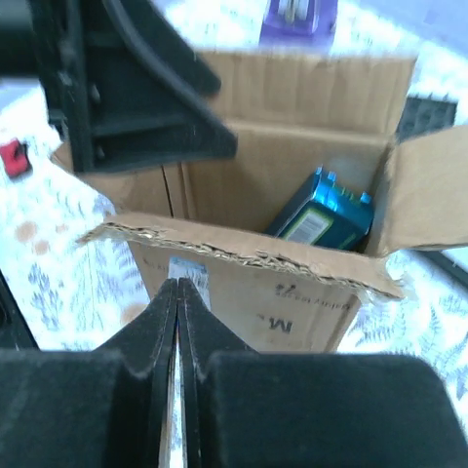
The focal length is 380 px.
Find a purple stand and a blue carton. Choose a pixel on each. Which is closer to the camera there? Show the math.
Purple stand: at (314, 29), depth ≈ 52.5 cm
Blue carton: at (325, 214), depth ≈ 26.7 cm
Compare the depths: 26.7 < 52.5
Closer: blue carton
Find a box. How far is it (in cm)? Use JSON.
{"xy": [303, 112], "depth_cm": 26.3}
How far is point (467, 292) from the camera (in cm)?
39.8
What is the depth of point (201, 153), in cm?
20.2
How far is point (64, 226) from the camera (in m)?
0.532
